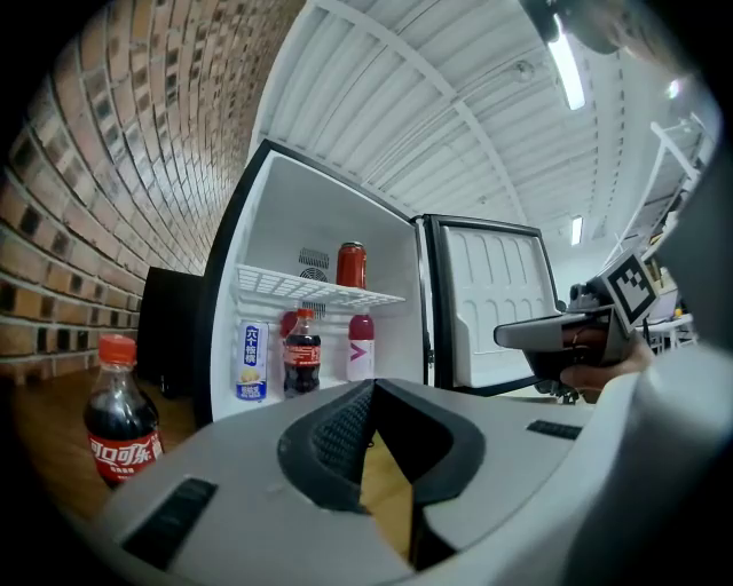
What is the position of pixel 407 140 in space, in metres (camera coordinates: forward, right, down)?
(1.418, 0.396, -1.565)

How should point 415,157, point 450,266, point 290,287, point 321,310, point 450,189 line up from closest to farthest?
point 290,287
point 450,266
point 321,310
point 415,157
point 450,189

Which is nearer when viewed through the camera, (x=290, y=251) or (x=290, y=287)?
(x=290, y=287)

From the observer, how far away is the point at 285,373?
254 mm

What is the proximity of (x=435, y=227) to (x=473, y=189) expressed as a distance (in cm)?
239.7

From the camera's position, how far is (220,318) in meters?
0.156

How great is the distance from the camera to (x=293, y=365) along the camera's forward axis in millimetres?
248

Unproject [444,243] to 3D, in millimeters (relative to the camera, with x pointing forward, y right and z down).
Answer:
(391, 185, -118)

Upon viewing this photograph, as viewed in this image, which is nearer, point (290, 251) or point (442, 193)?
point (290, 251)

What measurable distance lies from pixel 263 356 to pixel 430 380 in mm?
345

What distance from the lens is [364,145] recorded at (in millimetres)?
1512

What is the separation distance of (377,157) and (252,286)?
204.4 centimetres

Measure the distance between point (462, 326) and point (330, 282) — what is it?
1.159 feet

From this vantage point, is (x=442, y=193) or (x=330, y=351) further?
(x=442, y=193)

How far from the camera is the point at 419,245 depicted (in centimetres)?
42.9

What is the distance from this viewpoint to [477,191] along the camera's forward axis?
6.591ft

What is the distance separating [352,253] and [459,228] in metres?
0.297

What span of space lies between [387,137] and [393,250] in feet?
5.685

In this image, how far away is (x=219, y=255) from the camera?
0.162 metres

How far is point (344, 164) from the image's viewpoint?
1748 mm

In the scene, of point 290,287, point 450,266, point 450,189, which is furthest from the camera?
point 450,189

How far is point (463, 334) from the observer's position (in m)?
0.316

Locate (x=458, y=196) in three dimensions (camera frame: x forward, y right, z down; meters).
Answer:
(2.129, 1.290, -1.374)
